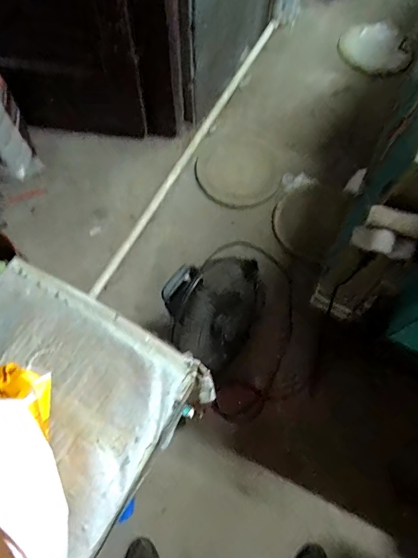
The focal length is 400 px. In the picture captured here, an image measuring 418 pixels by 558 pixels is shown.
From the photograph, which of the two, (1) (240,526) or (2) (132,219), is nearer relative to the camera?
(1) (240,526)

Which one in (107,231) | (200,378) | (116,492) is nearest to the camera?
(116,492)

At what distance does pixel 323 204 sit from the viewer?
132.7cm

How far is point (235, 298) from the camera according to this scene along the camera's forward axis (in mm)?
1151

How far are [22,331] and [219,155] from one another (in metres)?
0.993

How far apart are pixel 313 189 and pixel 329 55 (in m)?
0.684

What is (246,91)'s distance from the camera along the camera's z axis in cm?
157.7

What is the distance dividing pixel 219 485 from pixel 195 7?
51.46 inches

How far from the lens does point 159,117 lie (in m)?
1.434

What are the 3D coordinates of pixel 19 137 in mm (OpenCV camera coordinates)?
(-625, -464, 1316)

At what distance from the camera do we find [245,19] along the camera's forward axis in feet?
4.575

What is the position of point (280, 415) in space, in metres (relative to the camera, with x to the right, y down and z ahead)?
(0.200, 0.381, 1.118)

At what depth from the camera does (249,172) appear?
1.412 metres

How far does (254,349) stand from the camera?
3.821ft

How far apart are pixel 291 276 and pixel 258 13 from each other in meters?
1.016

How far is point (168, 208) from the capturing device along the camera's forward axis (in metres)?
1.332

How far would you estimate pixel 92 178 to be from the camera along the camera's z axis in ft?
4.371

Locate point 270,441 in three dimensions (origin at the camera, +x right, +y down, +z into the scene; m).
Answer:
(0.171, 0.448, 1.104)

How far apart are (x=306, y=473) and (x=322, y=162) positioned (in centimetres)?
99.4

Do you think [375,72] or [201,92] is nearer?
[201,92]

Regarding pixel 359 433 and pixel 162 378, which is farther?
pixel 359 433

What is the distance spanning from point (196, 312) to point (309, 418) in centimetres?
48.1

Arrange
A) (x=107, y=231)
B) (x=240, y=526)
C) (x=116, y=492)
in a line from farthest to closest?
(x=107, y=231), (x=240, y=526), (x=116, y=492)
